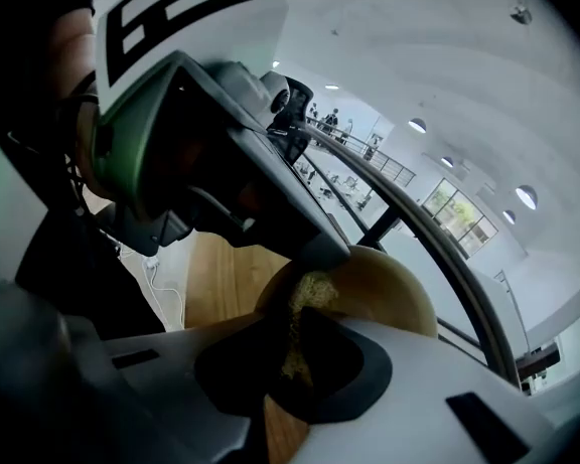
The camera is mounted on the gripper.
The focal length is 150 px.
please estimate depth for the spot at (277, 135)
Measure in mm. About 604 millimetres.
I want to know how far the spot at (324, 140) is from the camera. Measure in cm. About 95.3 centimetres.
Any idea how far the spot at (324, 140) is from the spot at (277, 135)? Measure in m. About 0.507 metres.
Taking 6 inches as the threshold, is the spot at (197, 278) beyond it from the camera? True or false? True.
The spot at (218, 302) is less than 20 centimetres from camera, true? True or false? False.
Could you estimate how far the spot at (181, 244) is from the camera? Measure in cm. About 118.9 centimetres.
